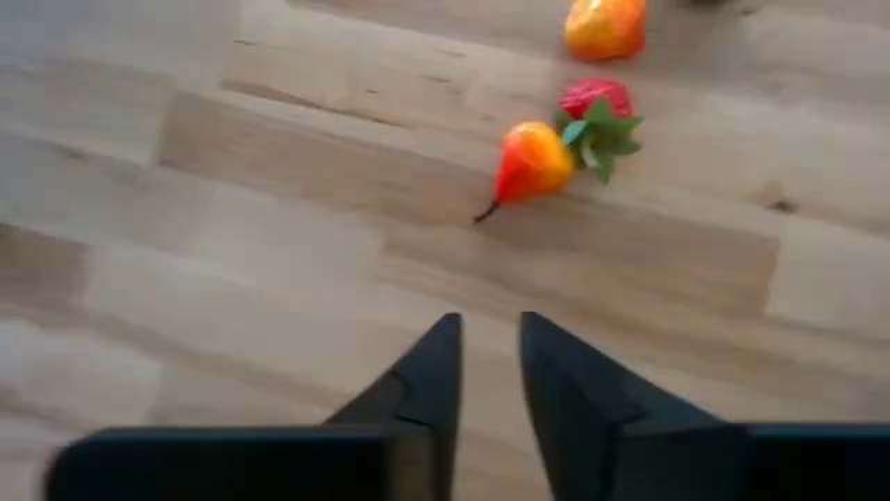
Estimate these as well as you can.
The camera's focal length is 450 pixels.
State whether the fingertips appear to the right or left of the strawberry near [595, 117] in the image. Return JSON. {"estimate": "left"}
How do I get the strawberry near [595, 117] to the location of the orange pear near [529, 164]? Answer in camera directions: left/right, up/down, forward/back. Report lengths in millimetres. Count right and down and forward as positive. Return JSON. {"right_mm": -25, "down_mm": 18, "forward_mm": 4}
